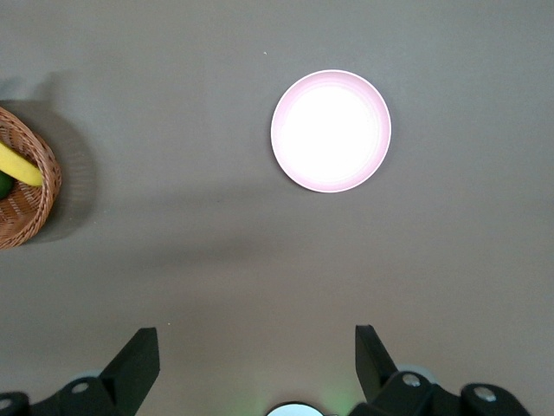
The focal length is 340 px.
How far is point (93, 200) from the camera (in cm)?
59.4
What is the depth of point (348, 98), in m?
0.544
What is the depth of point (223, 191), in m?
0.588
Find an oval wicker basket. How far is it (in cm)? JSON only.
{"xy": [26, 208], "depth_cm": 58.2}
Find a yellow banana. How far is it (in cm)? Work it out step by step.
Location: (14, 165)
Edges: (11, 176), (24, 158)
Size in pixels = √((24 − 11)² + (176 − 158)²) = 22 px
Actual size ≈ 3.4 cm
Depth = focal length × actual size / size in pixels = 340 × 3.4 / 22 = 52.5 cm
